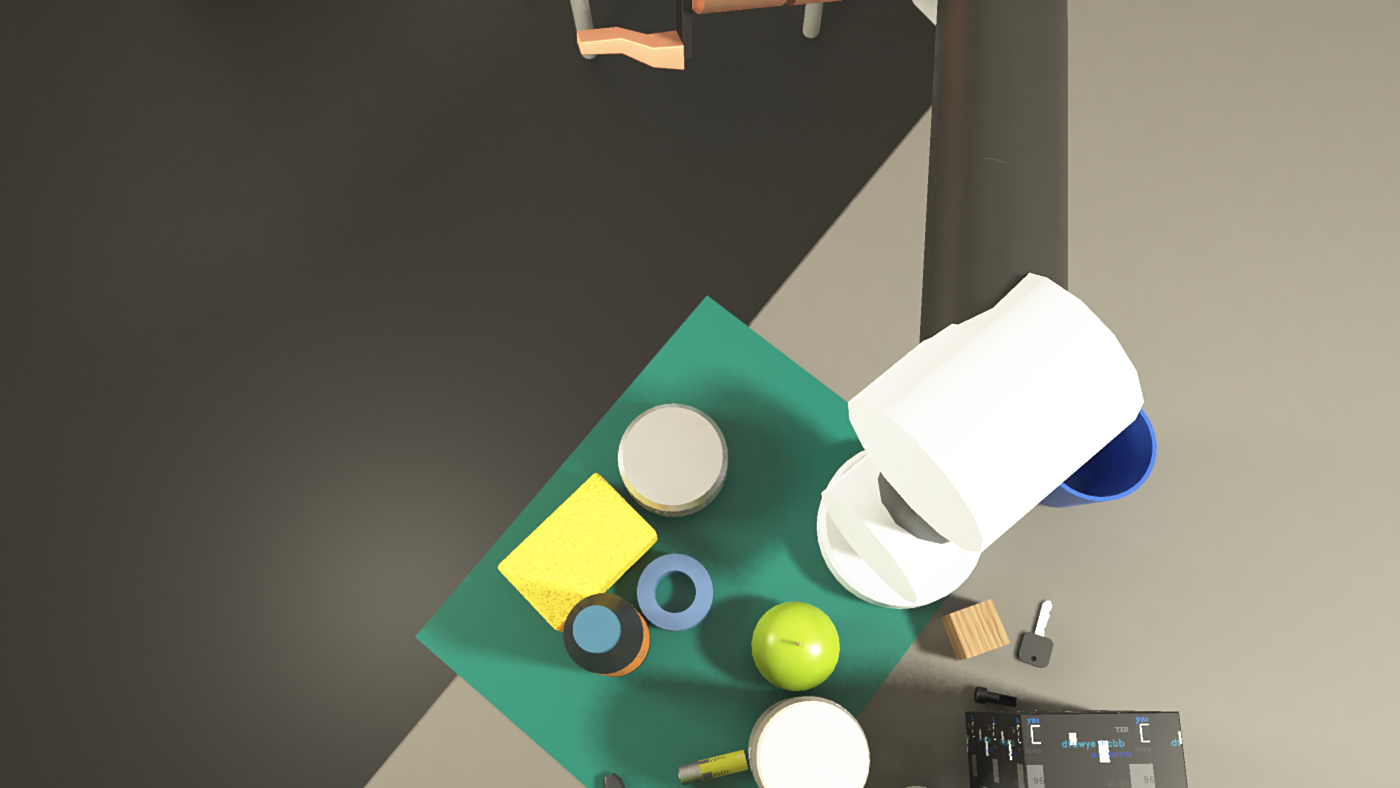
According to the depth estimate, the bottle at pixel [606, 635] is 0.739 meters from the camera.
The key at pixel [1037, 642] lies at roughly 0.872 meters from the camera.
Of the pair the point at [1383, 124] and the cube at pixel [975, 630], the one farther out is the point at [1383, 124].
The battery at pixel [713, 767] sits 0.842 meters from the camera.
